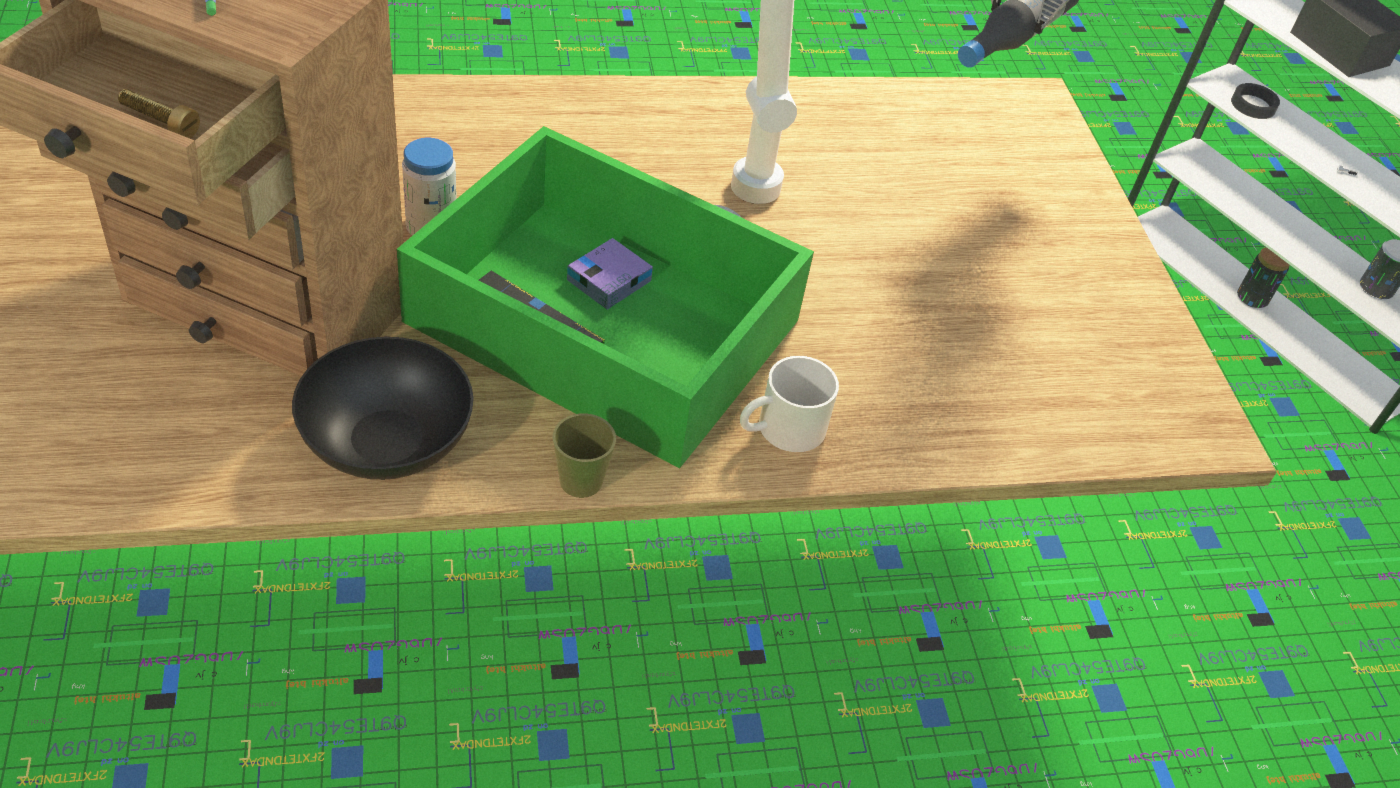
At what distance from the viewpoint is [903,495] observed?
5.221ft

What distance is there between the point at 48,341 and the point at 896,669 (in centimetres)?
146.5

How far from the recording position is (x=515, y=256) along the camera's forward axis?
1773mm

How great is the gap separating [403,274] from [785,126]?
0.551 m

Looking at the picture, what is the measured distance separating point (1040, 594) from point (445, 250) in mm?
1392

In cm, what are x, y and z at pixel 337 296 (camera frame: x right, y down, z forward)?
(-40.3, -10.8, 151.5)

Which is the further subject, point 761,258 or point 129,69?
point 761,258

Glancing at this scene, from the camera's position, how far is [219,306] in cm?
155.0

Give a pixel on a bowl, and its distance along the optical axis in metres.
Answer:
(383, 407), 1.575 metres

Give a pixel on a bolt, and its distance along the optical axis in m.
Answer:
(172, 117), 1.284 m

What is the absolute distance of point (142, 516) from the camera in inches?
56.83

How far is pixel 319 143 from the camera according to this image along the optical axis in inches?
53.51

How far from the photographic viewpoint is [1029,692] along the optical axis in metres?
2.384

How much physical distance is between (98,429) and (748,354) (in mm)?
737

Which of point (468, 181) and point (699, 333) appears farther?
point (468, 181)

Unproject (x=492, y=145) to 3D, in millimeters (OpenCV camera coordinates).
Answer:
(-293, -351, 1926)

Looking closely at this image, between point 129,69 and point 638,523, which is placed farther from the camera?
point 638,523

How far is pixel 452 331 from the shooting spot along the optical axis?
64.29 inches

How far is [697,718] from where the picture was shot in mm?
2278
